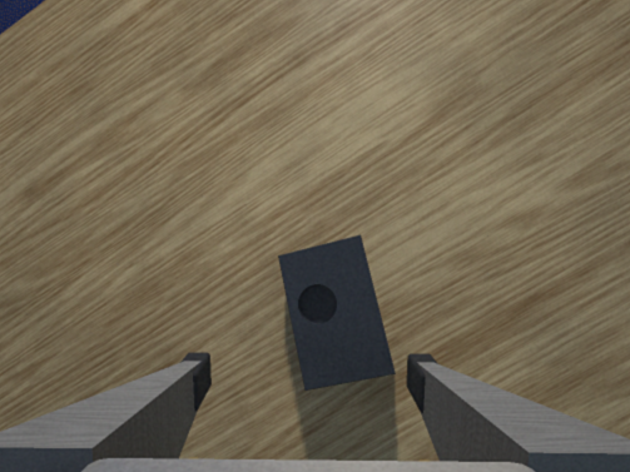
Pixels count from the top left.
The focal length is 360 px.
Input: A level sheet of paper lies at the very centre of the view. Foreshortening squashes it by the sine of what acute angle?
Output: Roughly 74 deg.
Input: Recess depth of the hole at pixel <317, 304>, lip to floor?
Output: Roughly 9 millimetres.
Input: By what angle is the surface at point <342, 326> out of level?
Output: Roughly 0 deg.
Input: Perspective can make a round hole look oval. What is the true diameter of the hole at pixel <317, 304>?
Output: Roughly 21 millimetres.
